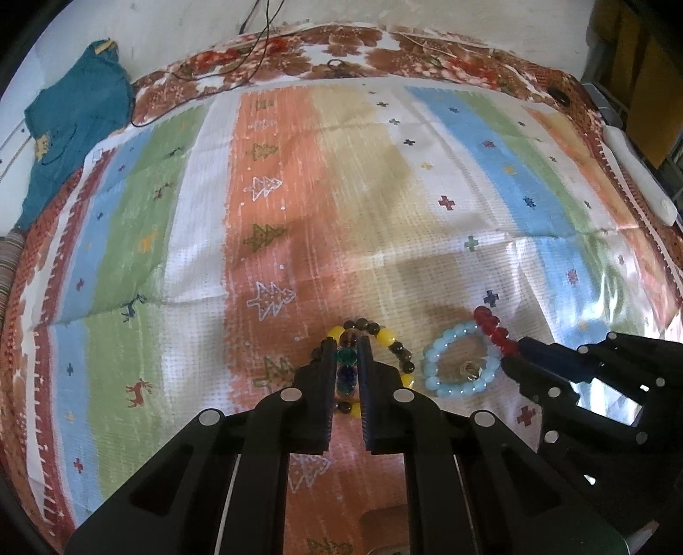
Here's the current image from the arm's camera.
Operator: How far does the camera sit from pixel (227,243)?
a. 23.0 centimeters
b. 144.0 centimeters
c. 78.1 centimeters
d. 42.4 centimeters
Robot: a
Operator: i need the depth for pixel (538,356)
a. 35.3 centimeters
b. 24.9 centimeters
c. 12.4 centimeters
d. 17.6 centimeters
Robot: c
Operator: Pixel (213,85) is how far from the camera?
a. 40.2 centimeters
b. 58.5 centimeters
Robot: a
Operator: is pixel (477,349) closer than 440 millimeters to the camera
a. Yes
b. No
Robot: a
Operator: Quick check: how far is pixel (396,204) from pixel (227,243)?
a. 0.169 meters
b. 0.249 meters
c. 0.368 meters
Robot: a
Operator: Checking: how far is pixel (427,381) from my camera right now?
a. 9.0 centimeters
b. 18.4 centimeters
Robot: b
